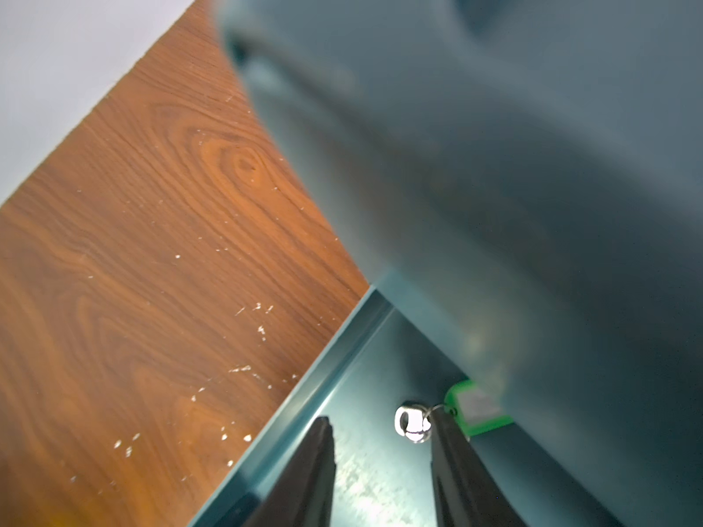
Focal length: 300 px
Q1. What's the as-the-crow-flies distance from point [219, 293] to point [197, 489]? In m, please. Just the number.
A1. 0.138

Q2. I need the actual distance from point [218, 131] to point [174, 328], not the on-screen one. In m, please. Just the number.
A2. 0.191

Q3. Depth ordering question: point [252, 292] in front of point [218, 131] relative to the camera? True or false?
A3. True.

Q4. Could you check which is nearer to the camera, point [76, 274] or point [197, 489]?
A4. point [197, 489]

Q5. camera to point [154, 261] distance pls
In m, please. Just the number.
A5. 0.281

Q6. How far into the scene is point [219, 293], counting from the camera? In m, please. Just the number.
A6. 0.264

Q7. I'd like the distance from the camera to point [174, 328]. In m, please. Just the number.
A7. 0.261

